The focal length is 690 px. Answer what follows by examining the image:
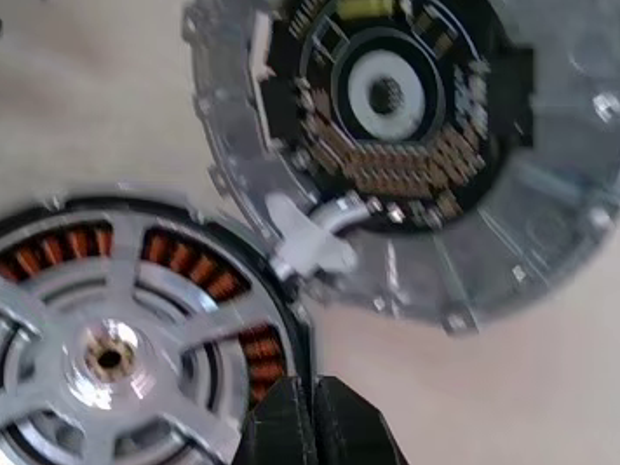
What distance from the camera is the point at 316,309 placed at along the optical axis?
184mm

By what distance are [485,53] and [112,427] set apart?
9.5 centimetres

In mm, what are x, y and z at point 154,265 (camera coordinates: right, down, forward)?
(-35, 7, 152)

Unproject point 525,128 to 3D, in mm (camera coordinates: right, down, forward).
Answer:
(34, -16, 117)

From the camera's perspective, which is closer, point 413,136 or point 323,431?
point 323,431

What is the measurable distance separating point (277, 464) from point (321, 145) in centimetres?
8.0

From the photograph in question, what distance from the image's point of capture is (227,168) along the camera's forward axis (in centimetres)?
15.5

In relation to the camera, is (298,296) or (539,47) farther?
(298,296)

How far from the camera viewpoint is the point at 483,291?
0.420 ft

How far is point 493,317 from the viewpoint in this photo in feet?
0.419

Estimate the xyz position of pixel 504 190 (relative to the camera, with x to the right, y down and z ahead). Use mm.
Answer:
(33, -7, 122)

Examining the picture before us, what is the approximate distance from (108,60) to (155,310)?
0.355 ft

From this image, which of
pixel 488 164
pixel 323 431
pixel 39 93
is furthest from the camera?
pixel 39 93

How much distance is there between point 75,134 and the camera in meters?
0.200

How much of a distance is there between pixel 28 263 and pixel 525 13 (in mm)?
106

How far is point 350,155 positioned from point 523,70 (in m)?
0.037

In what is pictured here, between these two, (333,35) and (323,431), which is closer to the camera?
(323,431)

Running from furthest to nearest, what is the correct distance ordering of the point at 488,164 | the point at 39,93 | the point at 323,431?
1. the point at 39,93
2. the point at 488,164
3. the point at 323,431

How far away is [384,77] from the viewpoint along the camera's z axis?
0.131 m

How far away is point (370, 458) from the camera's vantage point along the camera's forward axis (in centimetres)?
7.7

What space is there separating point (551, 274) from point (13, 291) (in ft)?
0.340

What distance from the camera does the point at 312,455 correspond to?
7.9 cm

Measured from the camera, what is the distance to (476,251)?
12.8cm
